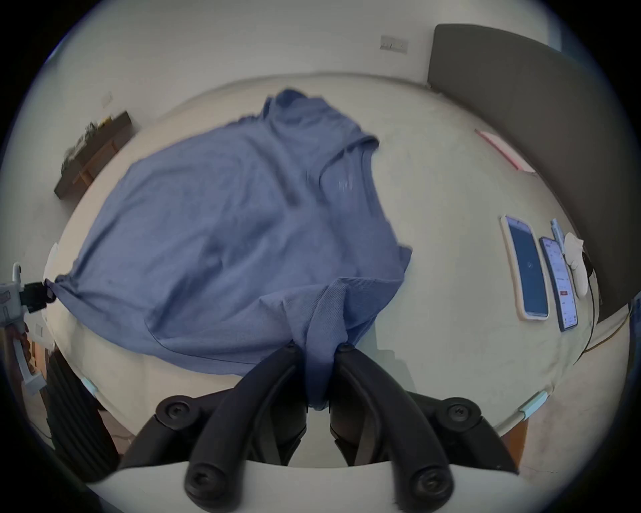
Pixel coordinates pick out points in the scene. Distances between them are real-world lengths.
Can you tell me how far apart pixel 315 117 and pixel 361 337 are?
417mm

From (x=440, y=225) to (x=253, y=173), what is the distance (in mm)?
257

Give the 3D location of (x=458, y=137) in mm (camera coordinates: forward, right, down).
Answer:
(331, 347, -302)

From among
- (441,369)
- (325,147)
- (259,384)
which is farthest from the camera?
(325,147)

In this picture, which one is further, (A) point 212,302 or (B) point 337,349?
(A) point 212,302

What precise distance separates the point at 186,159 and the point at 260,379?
16.19 inches

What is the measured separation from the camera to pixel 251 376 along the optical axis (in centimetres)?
6.5

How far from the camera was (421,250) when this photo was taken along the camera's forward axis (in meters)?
0.183

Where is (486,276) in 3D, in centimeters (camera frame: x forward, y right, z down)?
(16.7, 19.6, 2.3)

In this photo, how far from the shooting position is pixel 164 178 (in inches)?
10.32

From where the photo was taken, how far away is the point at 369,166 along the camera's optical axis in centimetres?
24.9

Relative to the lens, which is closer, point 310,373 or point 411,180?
point 310,373

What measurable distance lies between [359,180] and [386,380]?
22.7cm

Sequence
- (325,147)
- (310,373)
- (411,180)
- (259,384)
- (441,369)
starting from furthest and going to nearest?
(325,147), (411,180), (441,369), (310,373), (259,384)

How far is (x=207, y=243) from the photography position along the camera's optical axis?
7.41 inches

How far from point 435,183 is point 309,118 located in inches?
11.31

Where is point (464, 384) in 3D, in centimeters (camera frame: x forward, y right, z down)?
(12.0, 14.0, 12.4)

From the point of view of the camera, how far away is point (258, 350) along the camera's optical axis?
0.140m

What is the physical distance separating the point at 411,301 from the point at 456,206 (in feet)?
0.516

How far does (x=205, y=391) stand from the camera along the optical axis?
0.433ft

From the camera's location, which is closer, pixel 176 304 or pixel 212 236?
pixel 176 304

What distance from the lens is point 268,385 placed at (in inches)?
2.38

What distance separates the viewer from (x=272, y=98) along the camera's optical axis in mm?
345
